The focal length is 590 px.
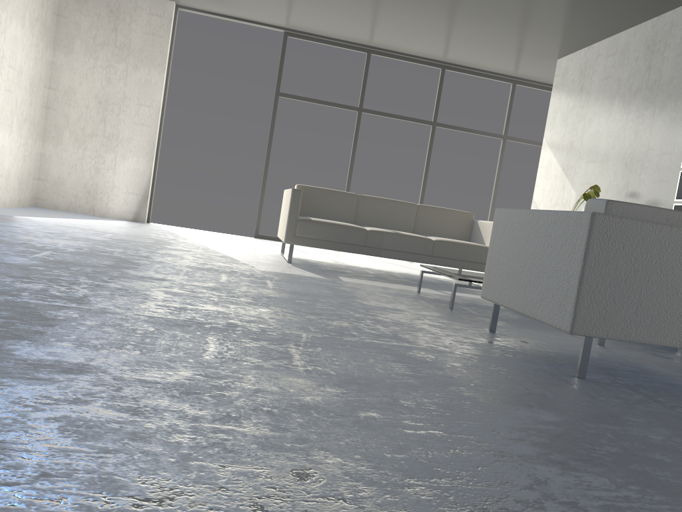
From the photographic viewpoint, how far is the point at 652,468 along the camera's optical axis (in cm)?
131

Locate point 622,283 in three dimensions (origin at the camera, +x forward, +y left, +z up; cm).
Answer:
(209, -100, -10)

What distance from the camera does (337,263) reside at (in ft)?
17.6

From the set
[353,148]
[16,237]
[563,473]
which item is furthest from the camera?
[353,148]

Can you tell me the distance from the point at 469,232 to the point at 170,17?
4090mm

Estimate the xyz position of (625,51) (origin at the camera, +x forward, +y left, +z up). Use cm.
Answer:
(535, -257, 185)

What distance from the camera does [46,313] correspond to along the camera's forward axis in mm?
1857

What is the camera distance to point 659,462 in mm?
1358

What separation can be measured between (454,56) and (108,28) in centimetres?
394

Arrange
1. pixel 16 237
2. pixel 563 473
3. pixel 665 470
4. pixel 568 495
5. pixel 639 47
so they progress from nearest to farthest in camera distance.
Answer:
pixel 568 495
pixel 563 473
pixel 665 470
pixel 16 237
pixel 639 47

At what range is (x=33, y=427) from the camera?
1028 millimetres

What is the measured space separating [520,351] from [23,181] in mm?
5592

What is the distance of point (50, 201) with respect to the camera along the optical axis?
6.57 m

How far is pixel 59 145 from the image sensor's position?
6534mm

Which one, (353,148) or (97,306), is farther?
(353,148)

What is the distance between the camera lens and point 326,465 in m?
1.06

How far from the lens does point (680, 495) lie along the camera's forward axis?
1.18 m

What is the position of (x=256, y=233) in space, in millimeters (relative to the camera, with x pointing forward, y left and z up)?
(7156, 1021, 278)

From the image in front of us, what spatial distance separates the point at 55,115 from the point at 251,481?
6.58 m

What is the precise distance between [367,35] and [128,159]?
304cm

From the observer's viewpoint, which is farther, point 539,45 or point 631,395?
point 539,45

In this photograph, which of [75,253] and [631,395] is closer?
[631,395]

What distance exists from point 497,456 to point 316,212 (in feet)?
13.7
